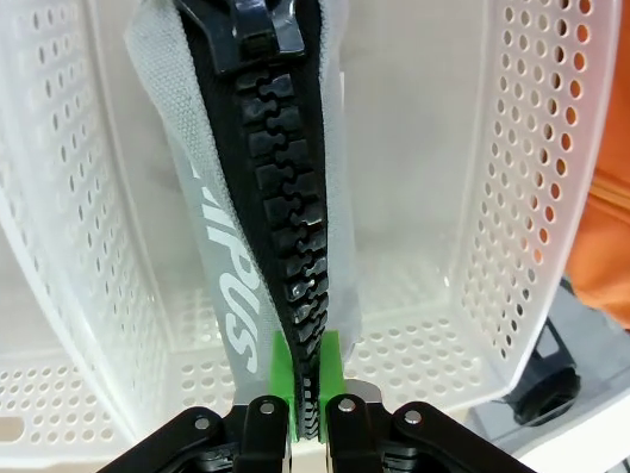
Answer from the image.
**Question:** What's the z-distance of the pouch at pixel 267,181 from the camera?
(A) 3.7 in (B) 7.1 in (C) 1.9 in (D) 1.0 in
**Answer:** A

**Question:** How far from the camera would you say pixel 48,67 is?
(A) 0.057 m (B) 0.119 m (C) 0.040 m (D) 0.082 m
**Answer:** B

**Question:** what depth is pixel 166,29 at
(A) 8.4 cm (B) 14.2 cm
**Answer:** A

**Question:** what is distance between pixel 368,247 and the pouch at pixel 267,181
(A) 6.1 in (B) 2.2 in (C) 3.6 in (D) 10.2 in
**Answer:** A

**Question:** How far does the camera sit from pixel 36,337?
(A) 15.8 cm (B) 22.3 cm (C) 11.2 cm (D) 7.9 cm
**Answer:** B

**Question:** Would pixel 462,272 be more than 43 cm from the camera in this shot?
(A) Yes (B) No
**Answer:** B

